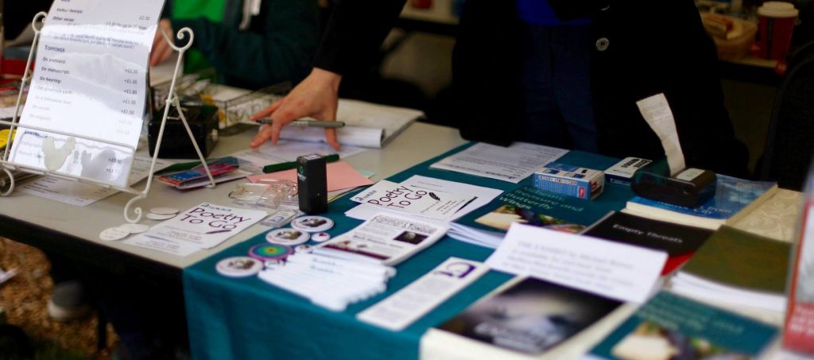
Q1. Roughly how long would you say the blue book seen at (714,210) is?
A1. Approx. 0.6 feet

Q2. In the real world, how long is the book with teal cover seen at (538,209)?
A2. Approx. 0.7 feet

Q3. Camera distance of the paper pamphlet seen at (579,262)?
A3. Approx. 4.6 feet

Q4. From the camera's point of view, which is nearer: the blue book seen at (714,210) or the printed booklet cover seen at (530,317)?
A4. The printed booklet cover

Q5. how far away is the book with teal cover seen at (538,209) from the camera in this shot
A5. Approx. 5.2 feet

